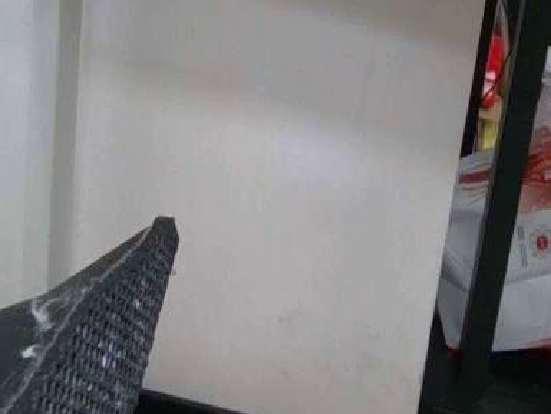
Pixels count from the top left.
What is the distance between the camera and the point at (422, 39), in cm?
Roughly 73.5 centimeters.

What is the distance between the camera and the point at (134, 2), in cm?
Roughly 77.1 centimeters.

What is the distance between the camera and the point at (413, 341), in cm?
Roughly 80.3 centimeters.

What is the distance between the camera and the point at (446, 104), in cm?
Roughly 74.4 centimeters.

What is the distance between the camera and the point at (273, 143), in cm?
Roughly 78.0 centimeters.

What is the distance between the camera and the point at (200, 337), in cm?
Roughly 83.8 centimeters.

